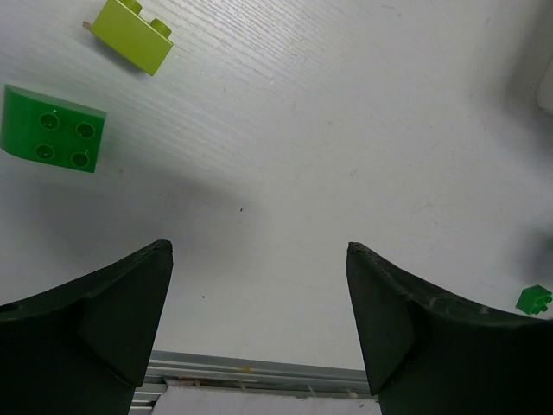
Q1. Toward the yellow-green lego @ x=141, y=41: must the dark green lego @ x=48, y=130 shift left or right in the frame?
A1. right

Q2. i'm wondering: would 0.03 m forward take the fingertips past the dark green lego @ x=48, y=130? Answer yes or no.
A2. no

Q3. From the yellow-green lego @ x=141, y=41, is the dark green lego @ x=48, y=130 down or up in the frame?
A3. down

Q4. Moving 0.14 m along the pointing direction, do the gripper's fingertips undershoot the yellow-green lego @ x=141, y=41? Answer yes or no.
A4. no

